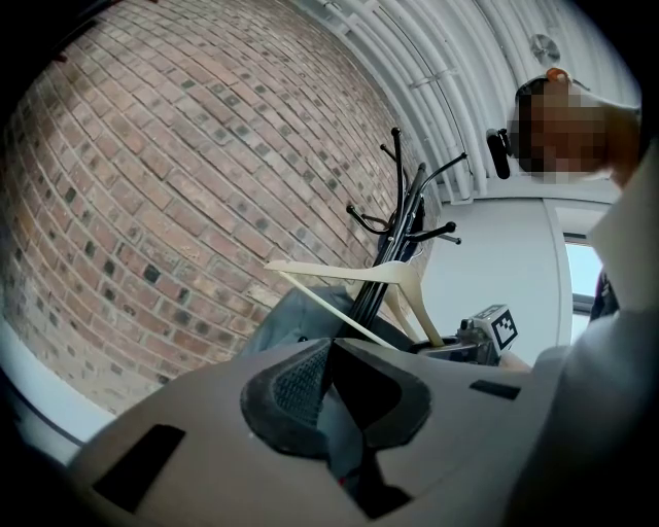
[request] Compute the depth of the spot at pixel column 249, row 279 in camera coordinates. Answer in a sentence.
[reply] The distance from the camera to the spot at pixel column 249, row 279 is 16.9 inches.
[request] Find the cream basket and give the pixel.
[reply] I can't answer that: there isn't a cream basket in the photo.
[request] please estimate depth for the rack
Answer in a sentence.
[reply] From where the picture was taken, the rack is about 13.6 inches away.
